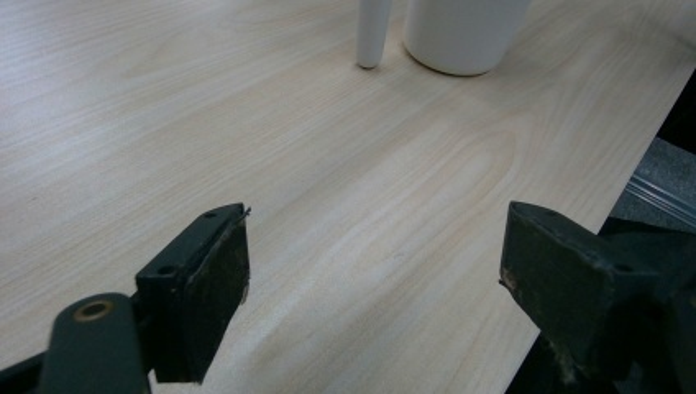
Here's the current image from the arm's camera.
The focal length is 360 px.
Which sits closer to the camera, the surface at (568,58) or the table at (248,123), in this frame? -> the table at (248,123)
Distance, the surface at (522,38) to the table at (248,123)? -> 226 mm
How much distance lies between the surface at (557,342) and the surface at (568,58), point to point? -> 264 mm
